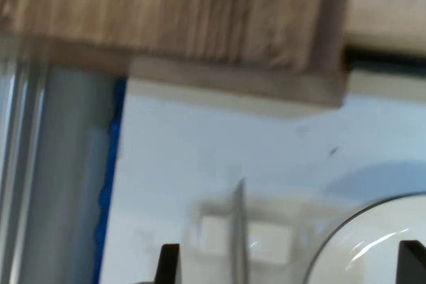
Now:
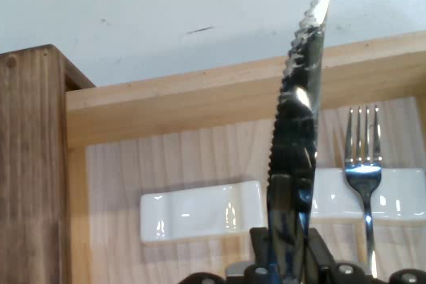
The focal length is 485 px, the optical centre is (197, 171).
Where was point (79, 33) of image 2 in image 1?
out of view
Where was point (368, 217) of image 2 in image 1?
out of view
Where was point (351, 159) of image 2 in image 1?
out of view
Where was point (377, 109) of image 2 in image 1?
out of view
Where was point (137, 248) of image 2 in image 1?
out of view
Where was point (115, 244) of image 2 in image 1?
out of view
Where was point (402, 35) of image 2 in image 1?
out of view
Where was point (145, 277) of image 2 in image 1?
out of view
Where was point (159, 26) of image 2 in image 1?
out of view
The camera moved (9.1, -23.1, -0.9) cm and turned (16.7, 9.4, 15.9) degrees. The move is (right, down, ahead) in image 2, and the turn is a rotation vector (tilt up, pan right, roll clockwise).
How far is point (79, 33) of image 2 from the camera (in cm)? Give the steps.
Same point in image 1: out of view, so can't triangulate
Depth ~ 52.2 cm
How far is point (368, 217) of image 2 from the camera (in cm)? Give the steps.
Same point in image 1: out of view, so can't triangulate
Depth ~ 37.8 cm
